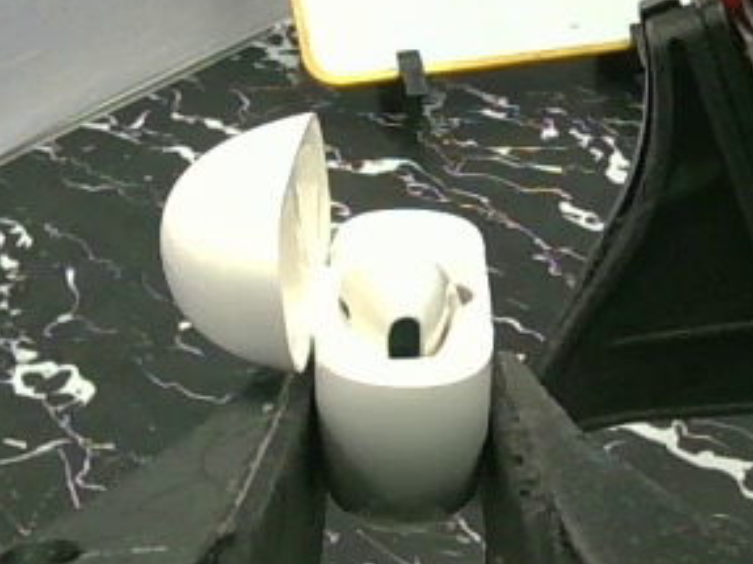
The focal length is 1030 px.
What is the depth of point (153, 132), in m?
0.614
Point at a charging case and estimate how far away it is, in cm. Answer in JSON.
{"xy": [258, 266], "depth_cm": 11.1}
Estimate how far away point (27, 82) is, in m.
0.627
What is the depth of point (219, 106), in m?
0.636
